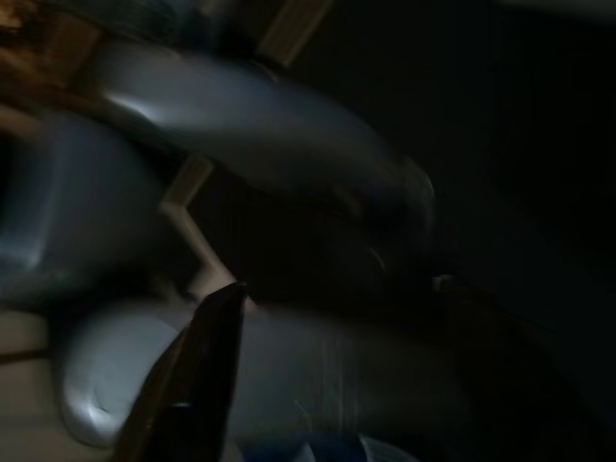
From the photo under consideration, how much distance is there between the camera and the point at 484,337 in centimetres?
8.2

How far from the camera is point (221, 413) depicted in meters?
0.076
